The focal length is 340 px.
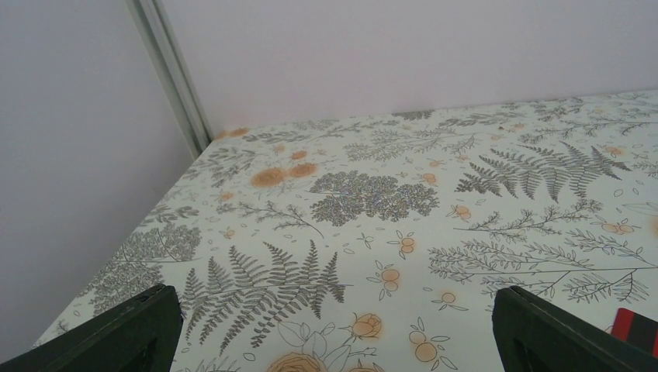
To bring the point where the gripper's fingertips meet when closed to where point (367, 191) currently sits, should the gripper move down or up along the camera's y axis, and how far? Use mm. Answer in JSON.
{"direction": "up", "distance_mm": 28}

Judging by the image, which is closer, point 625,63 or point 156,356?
point 156,356

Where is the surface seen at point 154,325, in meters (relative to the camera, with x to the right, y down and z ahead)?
(-0.044, 0.035, 0.083)

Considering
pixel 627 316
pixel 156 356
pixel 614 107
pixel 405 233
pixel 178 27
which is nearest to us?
pixel 156 356

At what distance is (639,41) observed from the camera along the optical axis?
15.49 inches

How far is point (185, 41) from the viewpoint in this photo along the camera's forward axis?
0.459 metres

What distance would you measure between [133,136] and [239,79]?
0.163m

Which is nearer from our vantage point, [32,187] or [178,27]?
[32,187]

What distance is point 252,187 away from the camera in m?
0.377

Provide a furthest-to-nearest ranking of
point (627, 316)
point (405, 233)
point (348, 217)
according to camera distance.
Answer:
point (348, 217) → point (405, 233) → point (627, 316)

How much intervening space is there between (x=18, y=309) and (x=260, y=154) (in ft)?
0.901

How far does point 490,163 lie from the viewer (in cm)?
34.3

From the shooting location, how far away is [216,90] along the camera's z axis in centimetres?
49.7

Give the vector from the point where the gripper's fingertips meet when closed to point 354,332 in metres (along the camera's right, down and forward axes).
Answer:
(0.014, 0.060, 0.119)

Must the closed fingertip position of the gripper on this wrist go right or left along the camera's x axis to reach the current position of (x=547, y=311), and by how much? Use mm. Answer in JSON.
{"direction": "right", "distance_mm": 46}

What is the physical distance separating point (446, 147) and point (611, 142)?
16.1cm

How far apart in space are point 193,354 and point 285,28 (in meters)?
0.383

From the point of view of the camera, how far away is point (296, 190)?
1.180ft

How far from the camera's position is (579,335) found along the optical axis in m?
0.063

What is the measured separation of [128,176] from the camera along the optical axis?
0.390 meters

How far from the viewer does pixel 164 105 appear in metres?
0.463

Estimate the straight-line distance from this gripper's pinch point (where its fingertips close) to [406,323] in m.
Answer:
0.139

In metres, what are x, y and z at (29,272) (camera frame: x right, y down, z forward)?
(-0.253, 0.074, 0.280)

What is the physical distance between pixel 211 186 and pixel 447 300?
287 millimetres

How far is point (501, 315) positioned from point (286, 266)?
20.0cm

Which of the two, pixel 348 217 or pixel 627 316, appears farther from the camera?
pixel 348 217

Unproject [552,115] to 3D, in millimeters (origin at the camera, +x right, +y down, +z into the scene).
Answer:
(271, -84, 405)
